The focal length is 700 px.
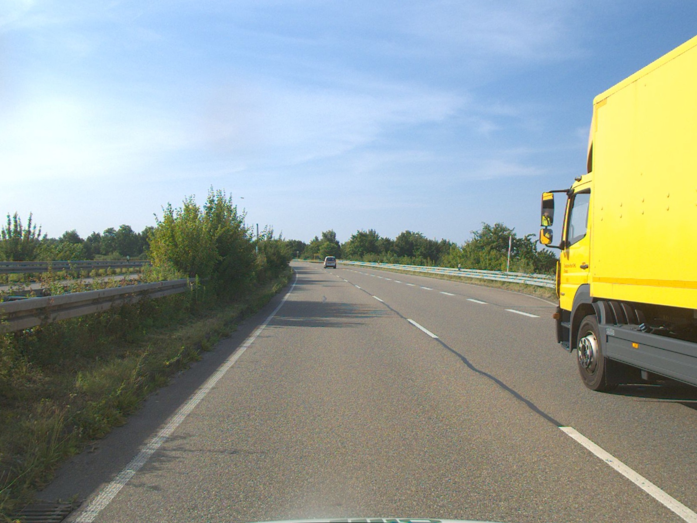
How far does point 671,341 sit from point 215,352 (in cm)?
728

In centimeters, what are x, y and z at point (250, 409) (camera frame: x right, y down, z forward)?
(-99, 143, 715)

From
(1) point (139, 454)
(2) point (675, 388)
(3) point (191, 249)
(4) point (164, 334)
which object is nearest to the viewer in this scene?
(1) point (139, 454)

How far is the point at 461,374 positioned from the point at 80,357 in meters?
4.91

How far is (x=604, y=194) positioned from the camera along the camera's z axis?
850 centimetres

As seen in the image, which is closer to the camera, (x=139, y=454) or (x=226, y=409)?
(x=139, y=454)

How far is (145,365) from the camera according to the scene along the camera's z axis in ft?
28.1

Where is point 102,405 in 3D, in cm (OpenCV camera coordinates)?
(-217, 121, 622)

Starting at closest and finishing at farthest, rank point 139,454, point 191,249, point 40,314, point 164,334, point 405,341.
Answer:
point 139,454 < point 40,314 < point 164,334 < point 405,341 < point 191,249

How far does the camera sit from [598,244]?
28.2 ft

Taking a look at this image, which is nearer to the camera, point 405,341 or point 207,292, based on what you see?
point 405,341

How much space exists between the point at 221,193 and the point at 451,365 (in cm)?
1426

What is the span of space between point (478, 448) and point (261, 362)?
5298 millimetres

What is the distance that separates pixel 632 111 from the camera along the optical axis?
7163 millimetres

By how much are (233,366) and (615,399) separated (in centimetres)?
520

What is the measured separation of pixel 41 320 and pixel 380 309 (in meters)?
14.1

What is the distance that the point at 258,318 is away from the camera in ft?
59.1

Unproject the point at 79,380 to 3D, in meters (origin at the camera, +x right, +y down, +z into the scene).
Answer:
(-2.82, 1.19, 7.39)

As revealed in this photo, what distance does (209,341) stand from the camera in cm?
1206

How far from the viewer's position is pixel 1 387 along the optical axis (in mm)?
6523

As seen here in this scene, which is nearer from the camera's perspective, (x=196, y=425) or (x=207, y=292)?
(x=196, y=425)

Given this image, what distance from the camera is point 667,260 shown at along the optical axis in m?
6.45

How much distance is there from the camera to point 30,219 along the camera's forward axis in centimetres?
4274
